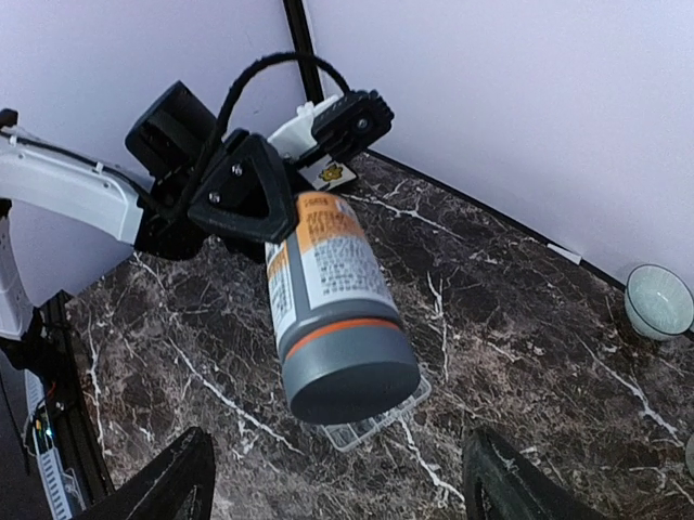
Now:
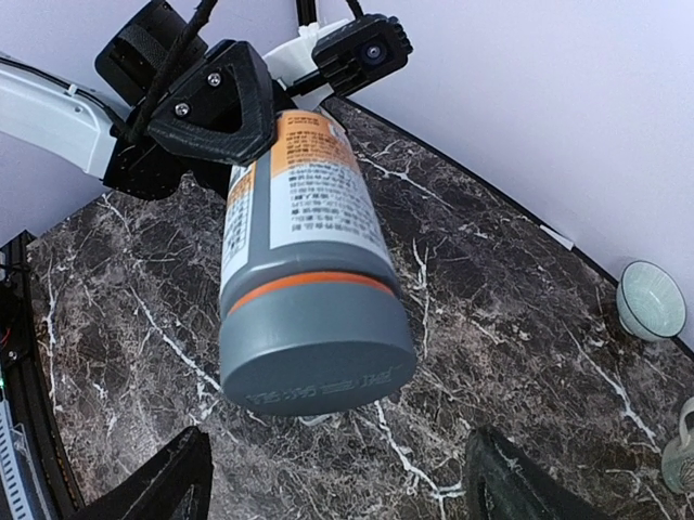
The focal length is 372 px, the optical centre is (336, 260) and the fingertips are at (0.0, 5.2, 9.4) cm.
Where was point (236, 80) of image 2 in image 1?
[257, 171]
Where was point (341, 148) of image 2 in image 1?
[347, 221]
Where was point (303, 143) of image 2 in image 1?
[319, 223]
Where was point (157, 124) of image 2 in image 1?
[196, 210]
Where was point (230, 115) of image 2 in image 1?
[254, 195]
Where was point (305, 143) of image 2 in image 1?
[321, 222]
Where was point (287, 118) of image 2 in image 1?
[303, 201]
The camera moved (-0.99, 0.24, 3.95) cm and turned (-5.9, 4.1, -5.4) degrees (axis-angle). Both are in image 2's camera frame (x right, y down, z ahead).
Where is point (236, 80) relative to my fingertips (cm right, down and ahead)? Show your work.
In image 1: (257, 171)
Lens distortion: too large to triangulate
Depth by eye ≈ 14.9 cm
Right of the camera ≈ -4.5 cm
Down from the camera ≈ -8.1 cm
Offset = (right, down, depth) − fingertips = (-4.5, -8.1, 14.9) − (0.0, 5.2, 9.4) = (-4.5, -13.3, 5.5) cm
If I closed now, would that point be between the fingertips? no
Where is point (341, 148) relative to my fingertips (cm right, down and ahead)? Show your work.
In image 1: (347, 221)
Lens distortion: too large to triangulate
Depth by eye ≈ 13.1 cm
Right of the camera ≈ 0.2 cm
Down from the camera ≈ -4.1 cm
Offset = (right, down, depth) − fingertips = (0.2, -4.1, 13.1) − (0.0, 5.2, 9.4) = (0.2, -9.3, 3.7) cm
If I closed now, would that point be between the fingertips? no
